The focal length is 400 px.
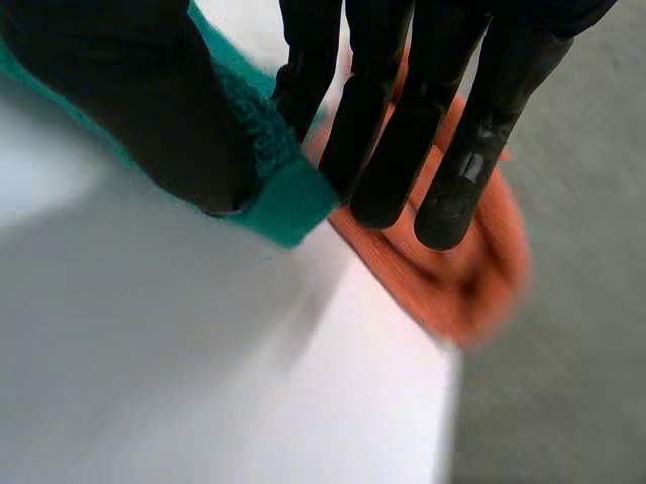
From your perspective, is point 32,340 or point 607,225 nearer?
point 32,340

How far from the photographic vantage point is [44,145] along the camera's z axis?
5.53 inches

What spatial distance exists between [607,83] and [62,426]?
684 millimetres

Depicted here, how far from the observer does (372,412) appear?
203mm

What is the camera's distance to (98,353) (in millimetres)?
127

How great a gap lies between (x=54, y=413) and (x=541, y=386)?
3.045 feet

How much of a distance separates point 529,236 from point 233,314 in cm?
64.6

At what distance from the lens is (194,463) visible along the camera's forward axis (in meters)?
0.137

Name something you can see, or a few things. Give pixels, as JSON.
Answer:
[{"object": "green towel", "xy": [288, 186]}]

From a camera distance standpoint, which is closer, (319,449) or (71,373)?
(71,373)

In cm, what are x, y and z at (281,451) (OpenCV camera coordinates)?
(-1.6, 8.7, 16.2)

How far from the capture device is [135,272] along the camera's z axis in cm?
14.7

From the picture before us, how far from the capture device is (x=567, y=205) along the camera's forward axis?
631 mm

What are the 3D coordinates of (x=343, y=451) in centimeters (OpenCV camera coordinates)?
(1.1, 9.9, 18.3)

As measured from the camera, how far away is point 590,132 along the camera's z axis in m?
0.571

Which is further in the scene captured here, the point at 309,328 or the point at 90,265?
the point at 309,328

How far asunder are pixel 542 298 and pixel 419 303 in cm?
58.0

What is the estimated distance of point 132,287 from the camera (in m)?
0.144
